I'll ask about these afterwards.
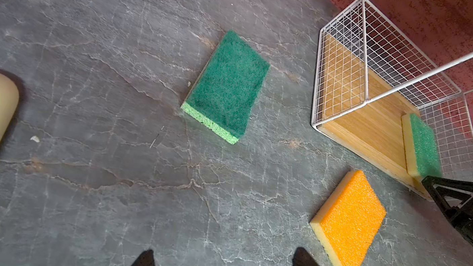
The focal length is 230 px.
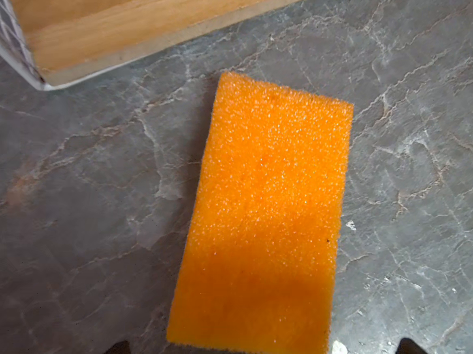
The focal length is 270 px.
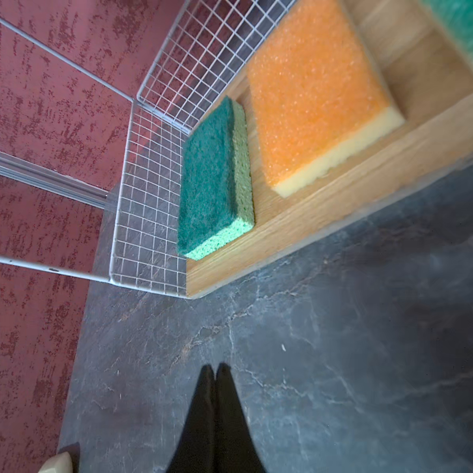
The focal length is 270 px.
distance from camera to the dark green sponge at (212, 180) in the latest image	20.4 centimeters
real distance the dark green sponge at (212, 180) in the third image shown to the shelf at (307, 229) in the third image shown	8.7 centimeters
